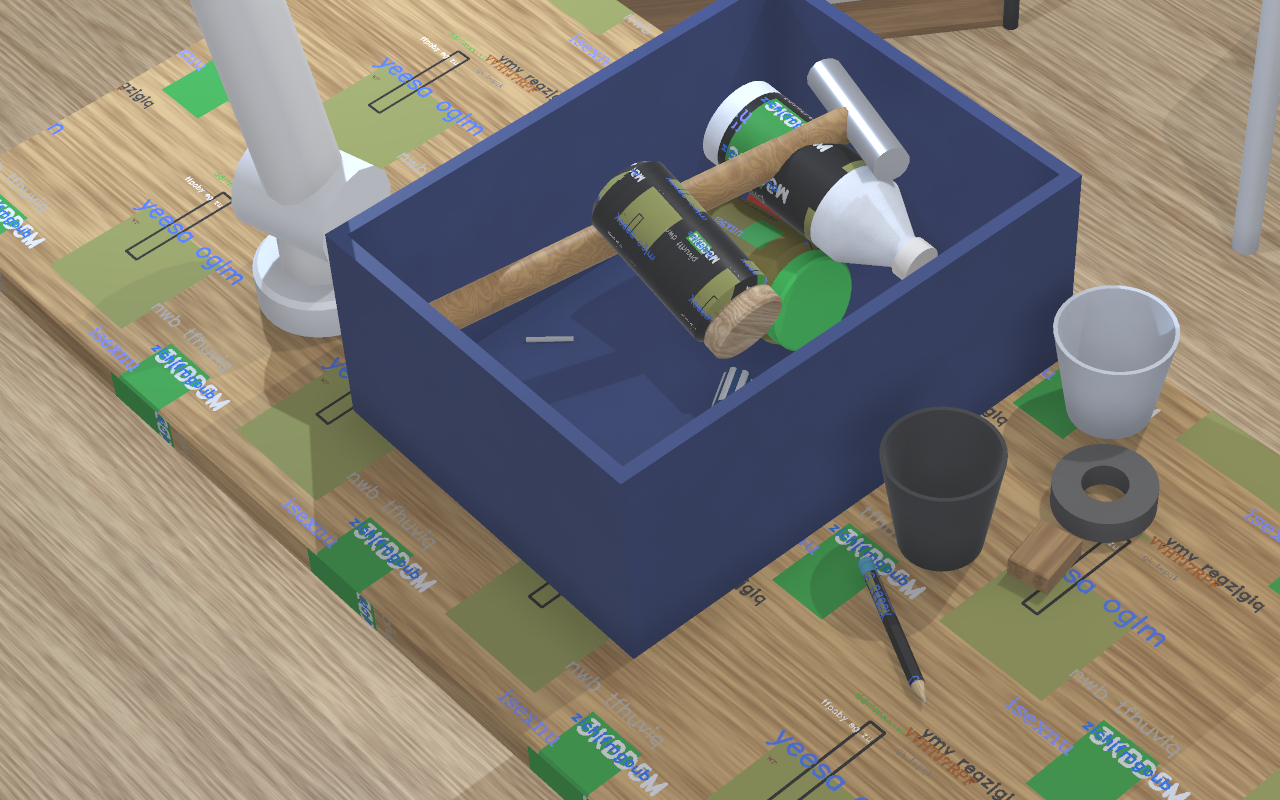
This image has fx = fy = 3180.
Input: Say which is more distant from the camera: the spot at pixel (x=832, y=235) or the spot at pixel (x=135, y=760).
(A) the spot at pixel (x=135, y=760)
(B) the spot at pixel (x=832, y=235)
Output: (A)
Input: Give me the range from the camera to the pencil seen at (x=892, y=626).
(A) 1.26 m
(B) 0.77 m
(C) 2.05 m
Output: (C)
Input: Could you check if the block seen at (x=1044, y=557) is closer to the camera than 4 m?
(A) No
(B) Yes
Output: (B)
